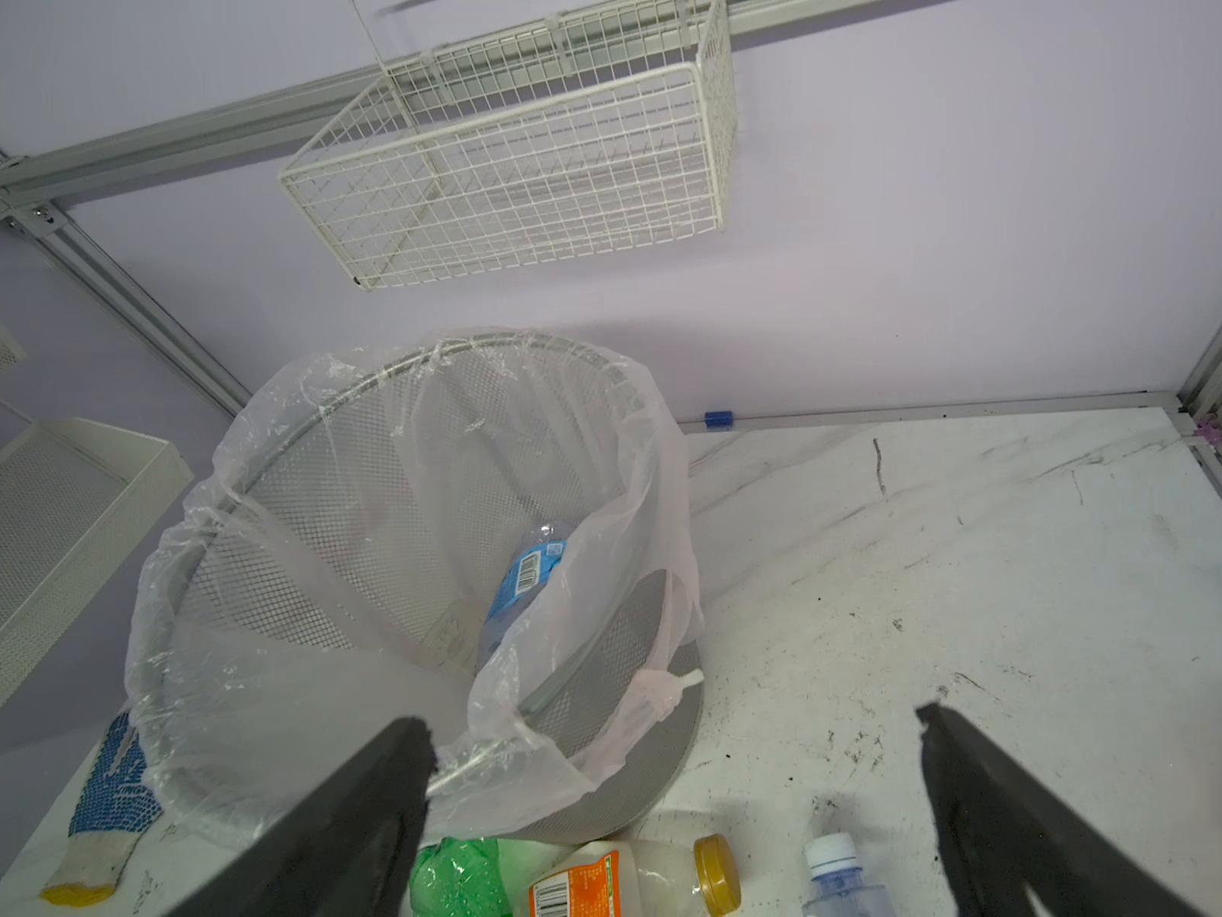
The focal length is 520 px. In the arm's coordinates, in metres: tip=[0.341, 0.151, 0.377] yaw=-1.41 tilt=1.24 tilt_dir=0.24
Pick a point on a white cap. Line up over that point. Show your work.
White cap: pixel (827, 851)
Going straight down, the gripper lands at: (797, 905)
Offset right in the picture ≈ 0.026 m
Offset up in the picture ≈ 0.022 m
Picture right, in the arm's axes = (cos(yaw), sin(yaw)) = (cos(-1.41), sin(-1.41)) = (0.160, -0.987)
Picture up, in the arm's axes = (-sin(yaw), cos(yaw)) = (0.987, 0.160)
Move = offset right × picture right + offset up × picture up = 0.026 × (0.160, -0.987) + 0.022 × (0.987, 0.160) = (0.026, -0.022) m
Goal = tip + move = (0.341, 0.151) + (0.026, -0.022) = (0.367, 0.129) m
Length of the move = √(0.026² + (-0.022)²) = 0.034 m
Lined up before moving (within 0.02 m)? 0.034 ≥ 0.02, so no
